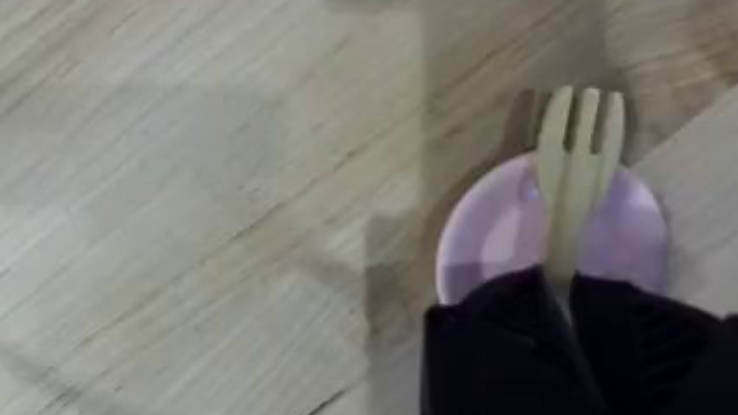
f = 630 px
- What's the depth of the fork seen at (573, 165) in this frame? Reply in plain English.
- I'd say 19 centimeters.
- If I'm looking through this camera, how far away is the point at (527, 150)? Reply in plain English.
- About 21 centimeters from the camera.
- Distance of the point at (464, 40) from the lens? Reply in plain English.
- 20 centimeters, roughly.
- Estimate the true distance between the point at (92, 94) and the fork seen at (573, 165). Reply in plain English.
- My estimate is 15 centimeters.
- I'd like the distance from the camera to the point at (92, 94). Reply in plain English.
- 20 centimeters.
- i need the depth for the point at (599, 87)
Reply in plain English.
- I'd say 21 centimeters.
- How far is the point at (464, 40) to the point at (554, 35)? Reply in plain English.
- About 3 centimeters, straight-line.
